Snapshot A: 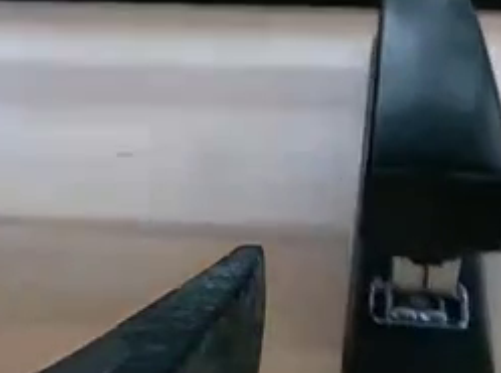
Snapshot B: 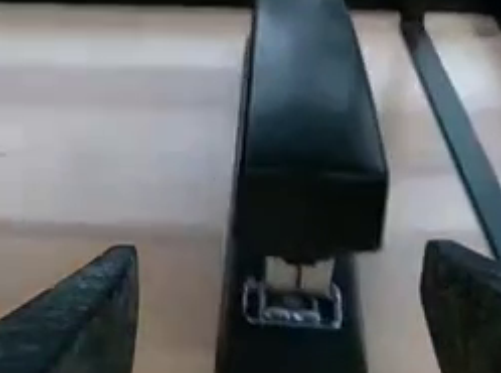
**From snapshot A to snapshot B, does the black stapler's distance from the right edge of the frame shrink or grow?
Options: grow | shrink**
grow

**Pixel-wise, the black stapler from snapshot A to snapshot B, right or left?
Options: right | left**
left

